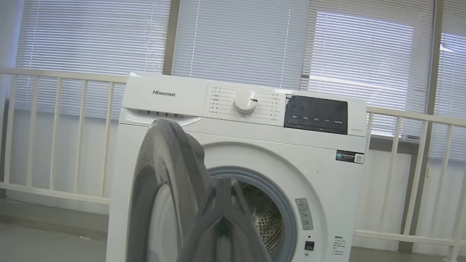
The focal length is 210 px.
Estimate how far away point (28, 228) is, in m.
1.188
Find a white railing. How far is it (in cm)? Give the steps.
Location: (365, 234)
Edge pixels: (47, 195), (55, 71)
Size in pixels = sqrt((55 - 47)^2 + (195 - 71)^2) = 124 px
Physical size ≈ 78.4 cm
Depth = focal length * physical size / size in pixels = 210 * 78.4 / 124 = 132.8 cm
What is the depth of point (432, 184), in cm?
122.6
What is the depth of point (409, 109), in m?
1.284
